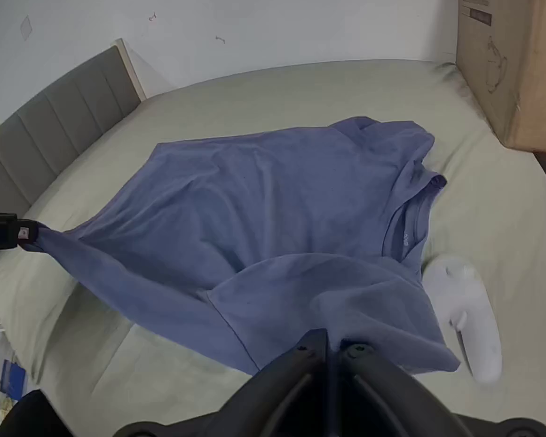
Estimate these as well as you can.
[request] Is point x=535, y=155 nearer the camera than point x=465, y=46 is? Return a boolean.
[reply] true
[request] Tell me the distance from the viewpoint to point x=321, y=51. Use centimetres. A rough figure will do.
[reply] Relative to the camera, point x=321, y=51 sits at a depth of 89 cm.
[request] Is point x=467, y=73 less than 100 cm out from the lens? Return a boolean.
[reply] true
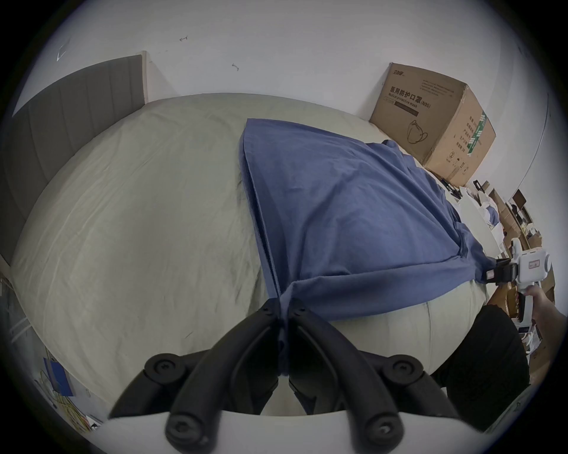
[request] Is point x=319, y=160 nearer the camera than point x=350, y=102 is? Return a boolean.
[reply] true
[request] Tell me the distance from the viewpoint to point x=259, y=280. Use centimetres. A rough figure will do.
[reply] Relative to the camera, point x=259, y=280 sits at a depth of 15 cm.
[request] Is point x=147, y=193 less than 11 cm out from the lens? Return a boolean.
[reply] false
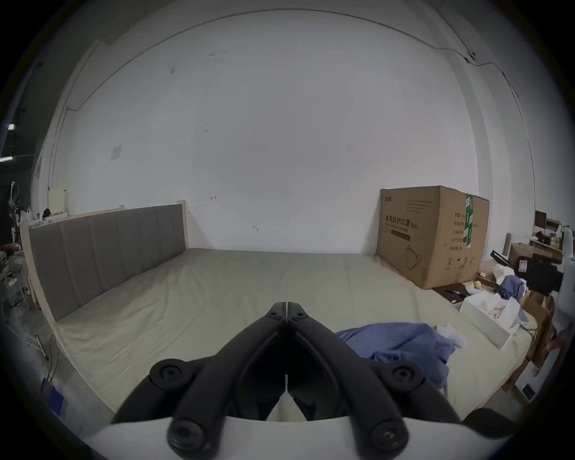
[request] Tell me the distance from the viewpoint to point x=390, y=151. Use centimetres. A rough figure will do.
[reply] Relative to the camera, point x=390, y=151 sits at a depth of 107 cm.
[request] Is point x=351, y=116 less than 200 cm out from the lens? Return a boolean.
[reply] true
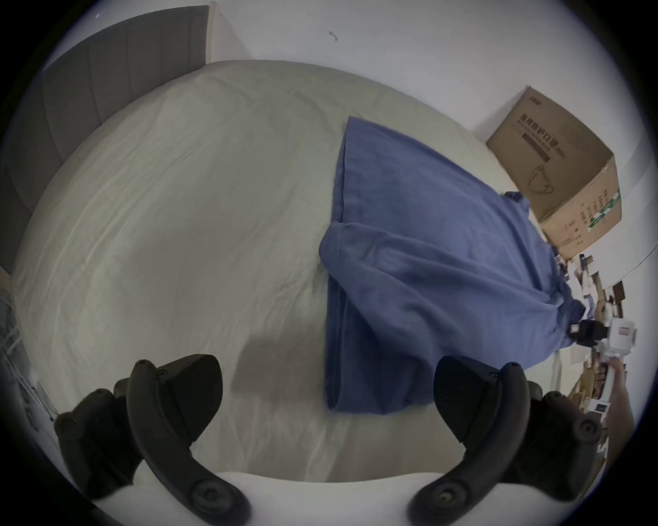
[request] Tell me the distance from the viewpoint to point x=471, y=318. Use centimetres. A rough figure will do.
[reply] Relative to the camera, point x=471, y=318 sits at a depth of 15 cm.
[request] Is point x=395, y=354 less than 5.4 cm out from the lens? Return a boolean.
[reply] false
